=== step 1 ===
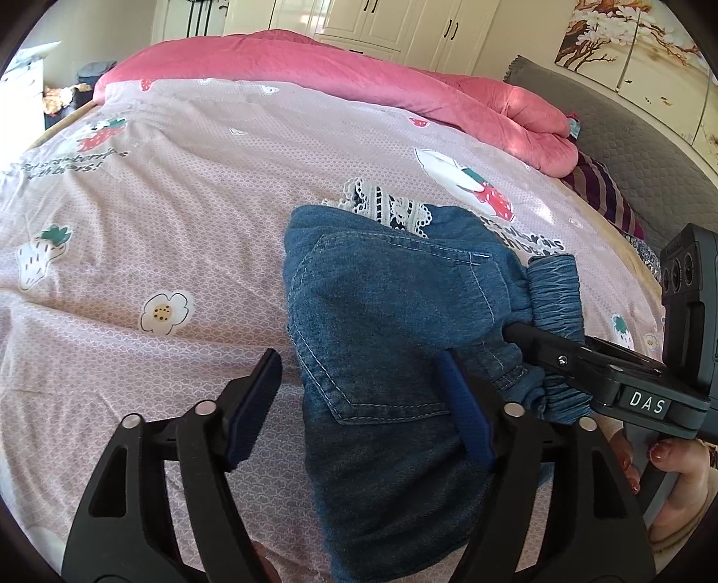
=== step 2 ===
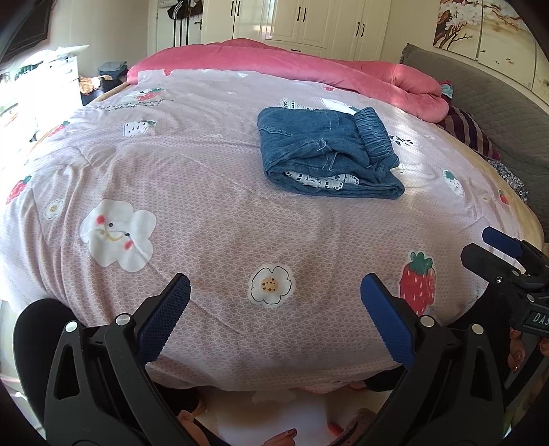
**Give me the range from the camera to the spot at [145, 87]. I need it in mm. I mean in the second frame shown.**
520 millimetres

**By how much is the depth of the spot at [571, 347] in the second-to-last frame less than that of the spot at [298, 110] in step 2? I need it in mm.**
172 millimetres

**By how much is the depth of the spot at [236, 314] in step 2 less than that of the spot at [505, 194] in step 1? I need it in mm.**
223 millimetres

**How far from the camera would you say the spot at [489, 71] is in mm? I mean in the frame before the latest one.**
1963 millimetres

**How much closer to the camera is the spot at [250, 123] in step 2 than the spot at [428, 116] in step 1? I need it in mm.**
192 millimetres

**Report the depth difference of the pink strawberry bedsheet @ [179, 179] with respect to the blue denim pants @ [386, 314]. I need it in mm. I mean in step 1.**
86 millimetres

